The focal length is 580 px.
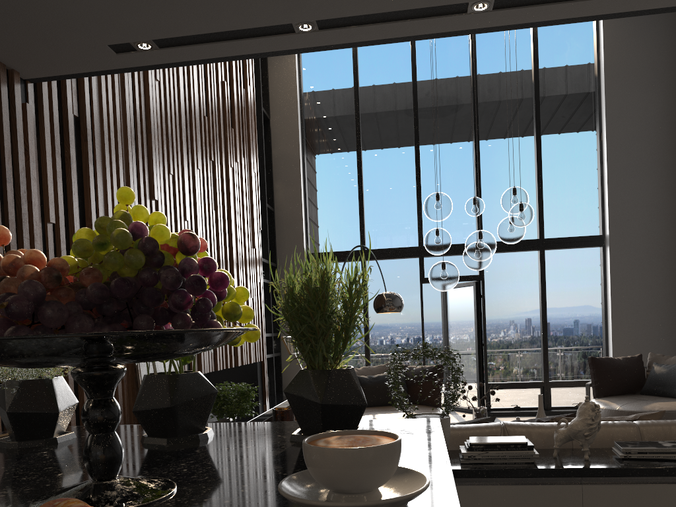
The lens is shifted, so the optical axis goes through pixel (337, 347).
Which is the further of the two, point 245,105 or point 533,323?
point 533,323

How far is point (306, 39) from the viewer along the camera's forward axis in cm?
260

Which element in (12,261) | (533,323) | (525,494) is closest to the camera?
(12,261)

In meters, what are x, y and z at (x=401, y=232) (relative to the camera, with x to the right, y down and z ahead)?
(0.94, -1.73, 8.63)

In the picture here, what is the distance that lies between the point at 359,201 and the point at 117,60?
239 inches

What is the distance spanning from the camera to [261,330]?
6.94 m

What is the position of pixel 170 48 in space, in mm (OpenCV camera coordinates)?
(-762, -1362, 2631)

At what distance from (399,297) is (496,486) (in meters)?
3.57

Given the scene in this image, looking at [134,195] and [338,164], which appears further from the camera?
[338,164]

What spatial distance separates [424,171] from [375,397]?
373 cm

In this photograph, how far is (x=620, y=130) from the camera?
7.91 metres

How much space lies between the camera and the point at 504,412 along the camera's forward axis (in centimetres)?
828

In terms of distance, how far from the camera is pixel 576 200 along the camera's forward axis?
827 cm

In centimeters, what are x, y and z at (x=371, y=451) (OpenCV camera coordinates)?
(3, 10, 54)

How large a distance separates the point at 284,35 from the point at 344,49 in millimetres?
6826

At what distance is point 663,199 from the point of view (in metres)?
7.87

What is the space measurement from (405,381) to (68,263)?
21.2 ft

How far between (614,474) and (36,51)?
10.3 ft

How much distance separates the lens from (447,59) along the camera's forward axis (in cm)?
845

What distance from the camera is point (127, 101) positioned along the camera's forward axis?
385 centimetres

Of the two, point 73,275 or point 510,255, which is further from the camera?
point 510,255

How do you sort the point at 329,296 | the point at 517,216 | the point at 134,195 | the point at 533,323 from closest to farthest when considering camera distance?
the point at 134,195, the point at 329,296, the point at 517,216, the point at 533,323

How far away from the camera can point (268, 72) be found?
28.0 ft
